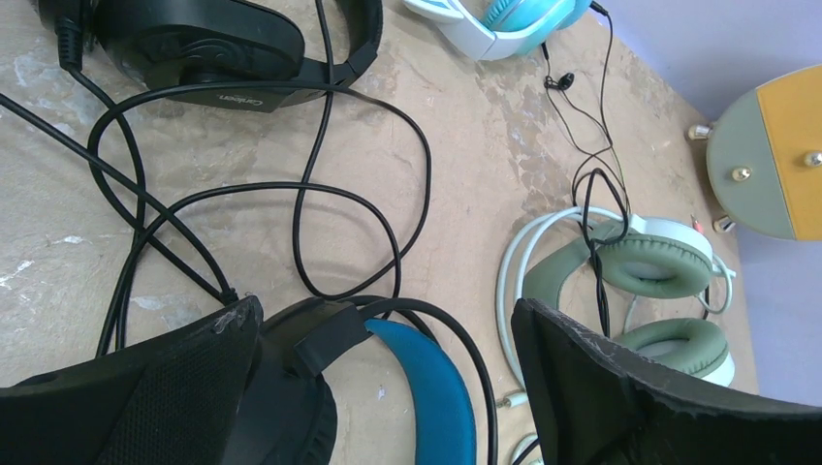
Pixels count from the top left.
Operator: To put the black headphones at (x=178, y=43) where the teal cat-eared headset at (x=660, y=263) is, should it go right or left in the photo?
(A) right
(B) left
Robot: A
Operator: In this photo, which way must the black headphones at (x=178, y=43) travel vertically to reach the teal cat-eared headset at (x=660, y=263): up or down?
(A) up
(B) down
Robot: B
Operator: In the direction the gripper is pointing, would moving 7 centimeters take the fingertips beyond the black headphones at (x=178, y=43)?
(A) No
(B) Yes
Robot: A
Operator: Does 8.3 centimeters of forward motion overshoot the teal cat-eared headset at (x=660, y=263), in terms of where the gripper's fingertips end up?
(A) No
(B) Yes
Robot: A
